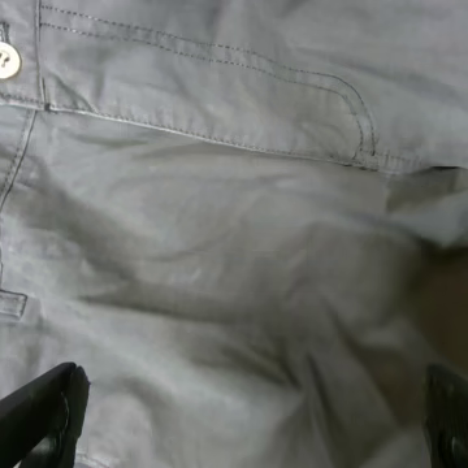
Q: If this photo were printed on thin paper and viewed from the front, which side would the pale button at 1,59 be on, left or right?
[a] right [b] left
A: b
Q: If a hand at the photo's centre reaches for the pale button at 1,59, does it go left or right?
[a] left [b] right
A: a
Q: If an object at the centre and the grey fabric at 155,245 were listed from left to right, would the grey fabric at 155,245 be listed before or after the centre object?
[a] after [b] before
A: b
